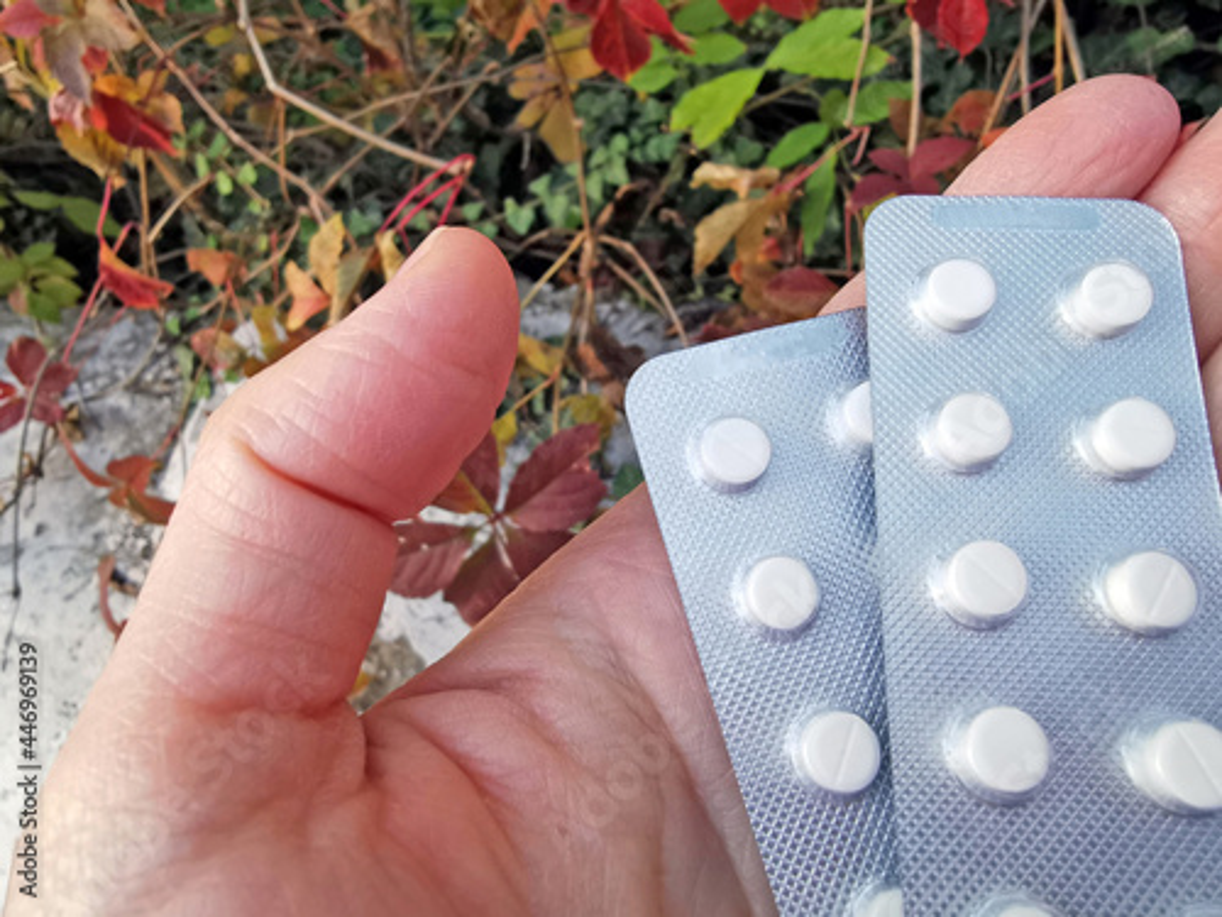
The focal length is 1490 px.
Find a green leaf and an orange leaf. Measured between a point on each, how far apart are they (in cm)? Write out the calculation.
Green leaf: pixel (827, 47), depth ≈ 46.4 cm
Orange leaf: pixel (130, 123), depth ≈ 46.6 cm
Offset across the image ≈ 21.9 cm
Depth offset = 46.6 - 46.4 = 0.2 cm
Total distance = √(offset across the image² + depth offset²) = √(21.9² + 0.2²) = 21.9 cm
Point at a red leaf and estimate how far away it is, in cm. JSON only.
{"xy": [563, 502], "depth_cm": 41.3}
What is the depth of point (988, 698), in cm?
36.7
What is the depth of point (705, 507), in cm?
38.4
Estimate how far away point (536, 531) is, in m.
0.414
